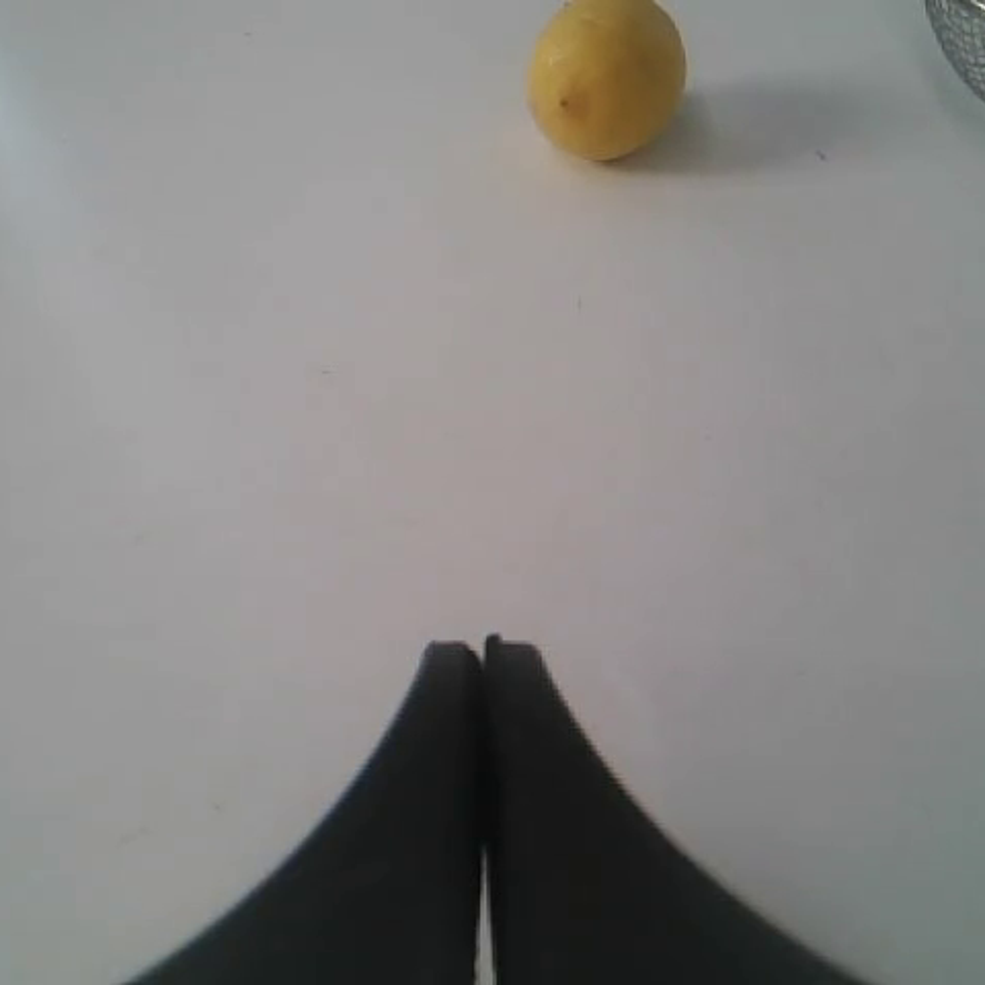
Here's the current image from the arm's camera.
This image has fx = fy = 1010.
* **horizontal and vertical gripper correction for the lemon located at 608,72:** 4.7 cm right, 7.0 cm up
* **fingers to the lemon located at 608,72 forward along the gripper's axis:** 27.0 cm
